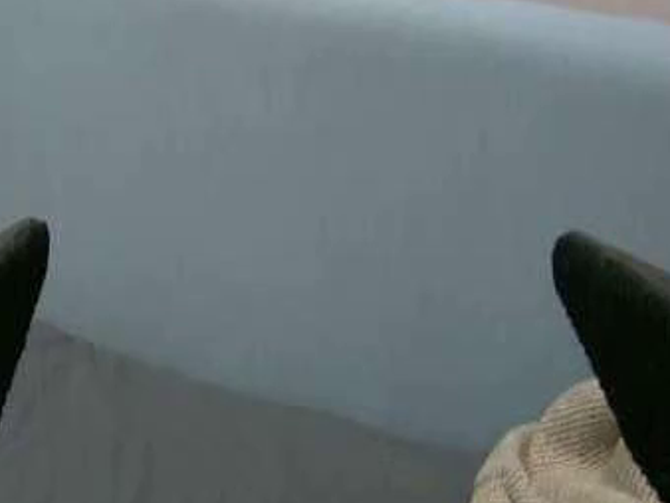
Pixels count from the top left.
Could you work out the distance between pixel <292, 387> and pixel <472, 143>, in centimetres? 29.3
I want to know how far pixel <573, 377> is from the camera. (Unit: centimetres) 75.4
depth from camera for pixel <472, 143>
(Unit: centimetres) 71.4
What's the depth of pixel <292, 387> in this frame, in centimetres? 77.5
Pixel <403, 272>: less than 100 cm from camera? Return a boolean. true
